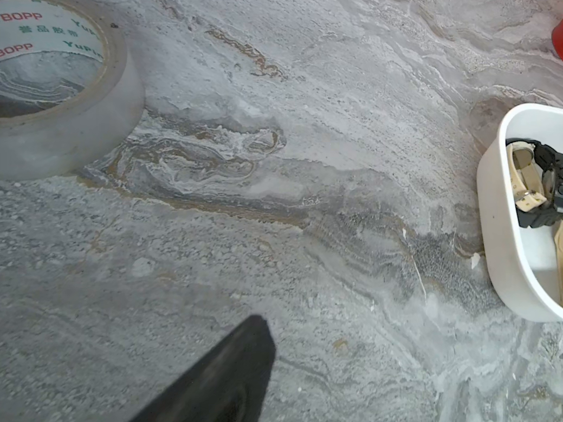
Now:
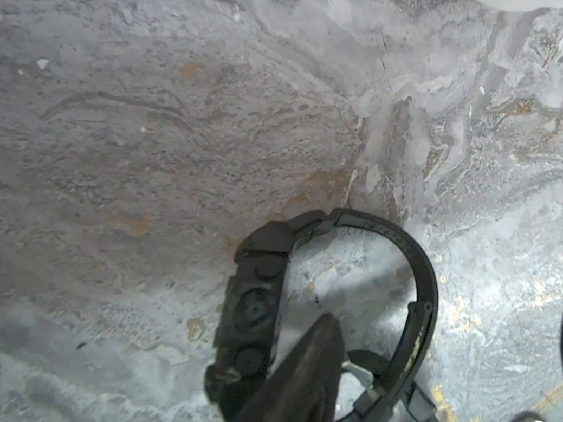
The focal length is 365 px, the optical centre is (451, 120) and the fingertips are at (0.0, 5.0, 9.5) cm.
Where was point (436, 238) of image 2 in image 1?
out of view
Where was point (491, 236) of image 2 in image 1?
out of view
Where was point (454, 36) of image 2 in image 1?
[497, 332]
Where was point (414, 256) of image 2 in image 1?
out of view
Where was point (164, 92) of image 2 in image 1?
[319, 360]
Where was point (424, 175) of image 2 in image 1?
out of view
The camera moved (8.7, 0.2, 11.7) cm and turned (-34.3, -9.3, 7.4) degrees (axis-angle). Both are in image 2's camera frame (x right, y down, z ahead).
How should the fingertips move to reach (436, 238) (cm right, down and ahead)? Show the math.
In image 1: out of view, so can't triangulate
Estimated depth ≈ 17.1 cm
Right of the camera ≈ -0.7 cm
Down from the camera ≈ 5.1 cm
Offset = (right, down, depth) − fingertips = (-0.7, 5.1, 17.1) − (0.0, 5.0, 9.5) = (-0.7, 0.1, 7.6) cm
If I closed now, would that point be between the fingertips? no
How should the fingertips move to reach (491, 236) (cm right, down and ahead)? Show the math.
In image 1: out of view, so can't triangulate
Estimated depth ≈ 17.7 cm
Right of the camera ≈ 1.9 cm
Down from the camera ≈ 5.3 cm
Offset = (right, down, depth) − fingertips = (1.9, 5.3, 17.7) − (0.0, 5.0, 9.5) = (1.9, 0.3, 8.2) cm
If I closed now, would that point be between the fingertips? no
